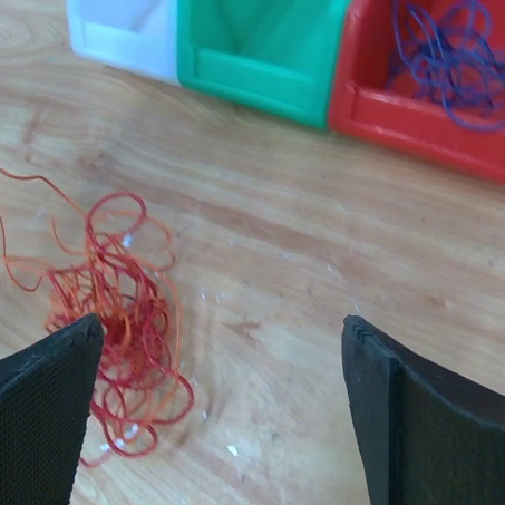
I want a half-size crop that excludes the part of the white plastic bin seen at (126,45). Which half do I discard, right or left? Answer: Left.
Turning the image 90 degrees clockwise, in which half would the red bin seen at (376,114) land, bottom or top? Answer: Bottom.
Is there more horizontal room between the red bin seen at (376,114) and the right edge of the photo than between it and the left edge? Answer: No.
